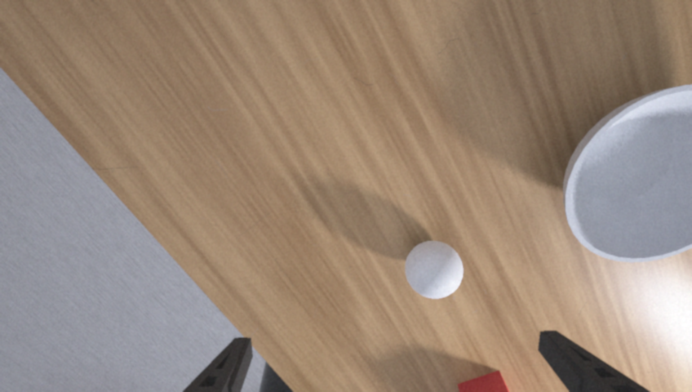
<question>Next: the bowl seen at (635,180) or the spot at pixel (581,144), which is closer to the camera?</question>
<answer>the spot at pixel (581,144)</answer>
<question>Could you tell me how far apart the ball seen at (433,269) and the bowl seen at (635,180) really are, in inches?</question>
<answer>about 6 inches</answer>
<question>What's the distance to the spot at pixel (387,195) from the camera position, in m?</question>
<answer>about 0.26 metres</answer>
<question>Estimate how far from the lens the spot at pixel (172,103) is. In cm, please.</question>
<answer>about 24 centimetres</answer>
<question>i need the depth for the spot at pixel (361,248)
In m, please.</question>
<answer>about 0.28 metres</answer>
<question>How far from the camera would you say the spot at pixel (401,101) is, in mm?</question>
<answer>about 236 millimetres</answer>
